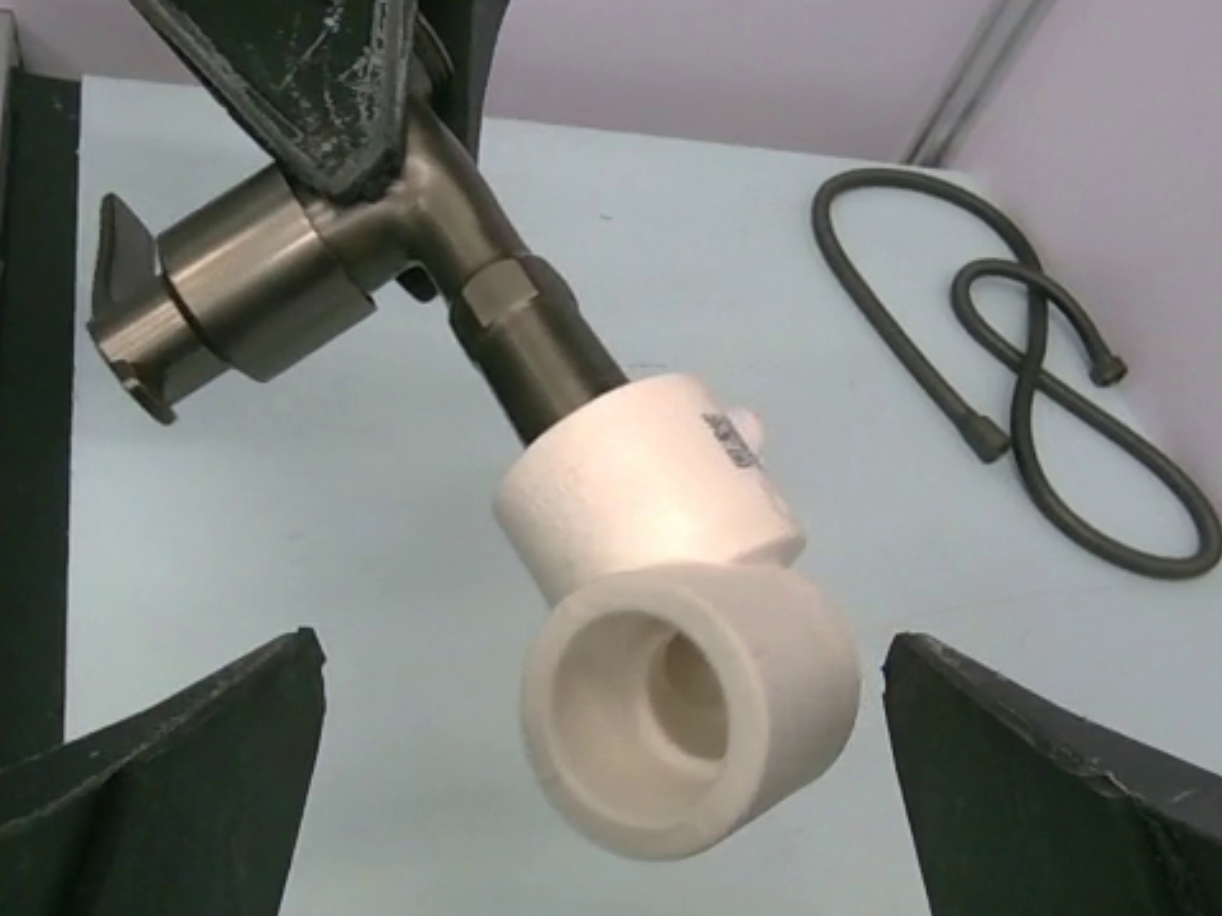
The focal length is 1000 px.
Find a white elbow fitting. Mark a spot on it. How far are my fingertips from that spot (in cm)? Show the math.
Where the fingertips would meet: pixel (602, 655), depth ≈ 14.9 cm
White elbow fitting: pixel (664, 662), depth ≈ 12.8 cm
Ahead = object depth − fingertip depth = 12.8 − 14.9 = -2.1 cm
Right of the fingertips ≈ 0.8 cm
Down from the fingertips ≈ -0.1 cm
Total distance = √(ahead² + right² + down²) = √((-2.1)² + 0.8² + (-0.1)²) = 2.2 cm
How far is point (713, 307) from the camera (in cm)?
65.4
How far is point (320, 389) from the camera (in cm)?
52.0
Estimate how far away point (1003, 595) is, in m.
0.576
